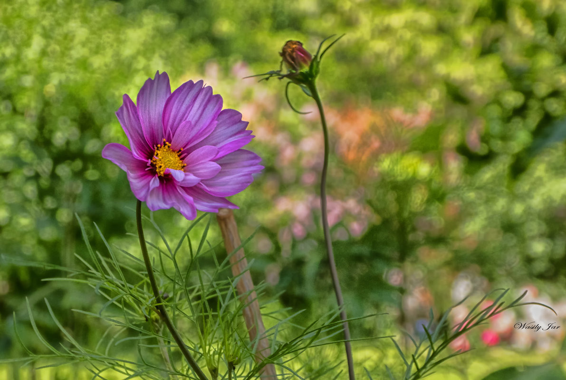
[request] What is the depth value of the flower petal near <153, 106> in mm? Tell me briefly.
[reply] Maybe 332 mm.
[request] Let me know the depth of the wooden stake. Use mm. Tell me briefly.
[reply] 405 mm from the camera.
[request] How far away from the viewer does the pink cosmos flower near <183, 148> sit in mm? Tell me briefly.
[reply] Maybe 340 mm.
